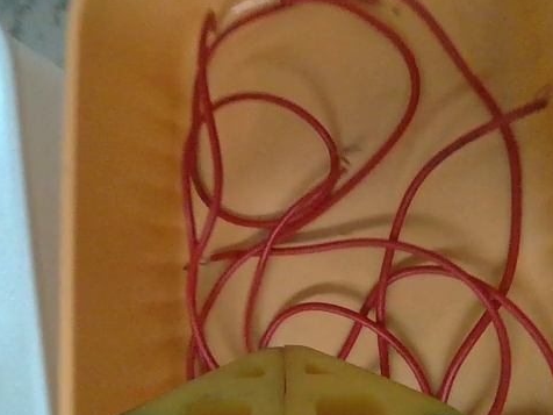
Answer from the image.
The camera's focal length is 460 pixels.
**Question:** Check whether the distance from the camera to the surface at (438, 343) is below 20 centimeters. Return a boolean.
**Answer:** True

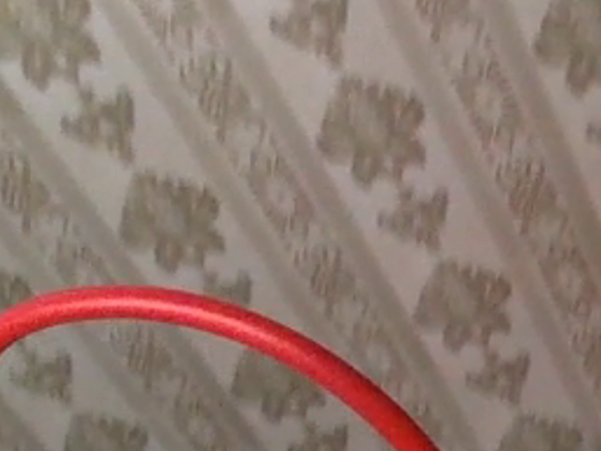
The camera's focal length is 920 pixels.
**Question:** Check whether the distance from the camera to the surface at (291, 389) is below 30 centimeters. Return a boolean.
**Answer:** False

